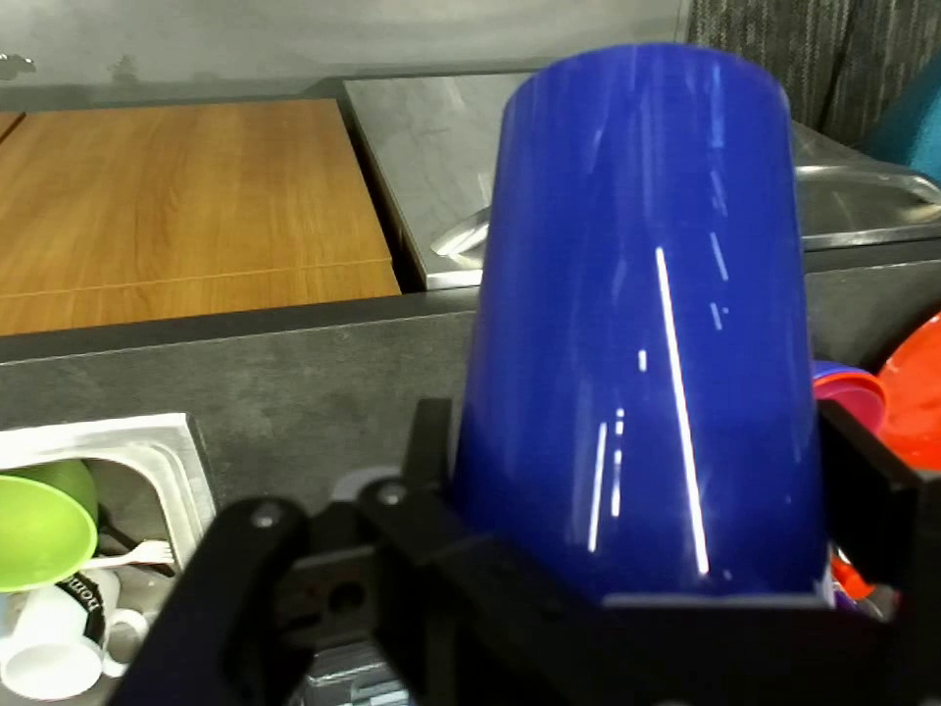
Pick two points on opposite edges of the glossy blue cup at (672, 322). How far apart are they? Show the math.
Actual size ~ 6.4 cm
Endpoints: (477, 320), (806, 324)
Size in the image = sqrt((806 - 477)**2 + (324 - 320)**2) = 329 px
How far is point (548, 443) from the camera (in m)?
0.13
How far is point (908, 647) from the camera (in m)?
0.08
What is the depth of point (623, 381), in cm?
12.5
